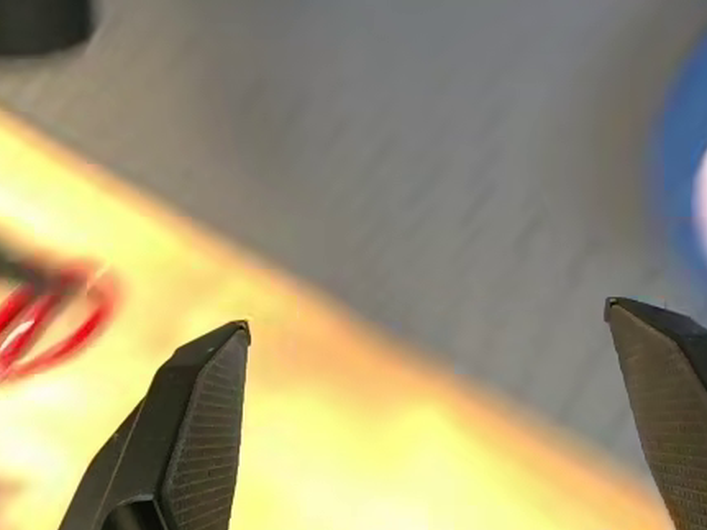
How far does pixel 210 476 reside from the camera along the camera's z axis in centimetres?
9.9

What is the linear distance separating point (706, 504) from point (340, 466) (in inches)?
10.55

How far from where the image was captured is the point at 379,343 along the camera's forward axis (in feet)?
1.26

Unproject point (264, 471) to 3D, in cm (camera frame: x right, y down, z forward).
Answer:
(-4.6, 10.7, 33.4)

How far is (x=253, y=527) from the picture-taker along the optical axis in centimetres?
31.7

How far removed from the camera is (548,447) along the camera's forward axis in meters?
0.34

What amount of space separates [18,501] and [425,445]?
20.5 centimetres

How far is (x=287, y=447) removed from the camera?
34.3 centimetres

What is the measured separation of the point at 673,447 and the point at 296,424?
0.892 ft

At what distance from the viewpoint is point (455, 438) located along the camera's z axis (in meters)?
0.35

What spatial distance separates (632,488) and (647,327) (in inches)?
10.47

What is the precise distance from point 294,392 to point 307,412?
14mm

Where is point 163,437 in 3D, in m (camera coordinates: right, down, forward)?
(-0.026, 0.024, 0.089)

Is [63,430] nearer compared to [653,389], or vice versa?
[653,389]

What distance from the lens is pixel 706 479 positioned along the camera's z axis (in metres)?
0.09

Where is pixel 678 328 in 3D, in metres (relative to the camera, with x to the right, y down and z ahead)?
(0.054, 0.011, 0.103)

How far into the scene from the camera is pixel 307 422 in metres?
0.35

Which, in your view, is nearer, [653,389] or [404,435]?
[653,389]

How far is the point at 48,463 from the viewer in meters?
0.33

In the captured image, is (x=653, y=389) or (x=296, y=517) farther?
(x=296, y=517)

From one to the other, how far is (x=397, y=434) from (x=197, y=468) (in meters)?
0.27
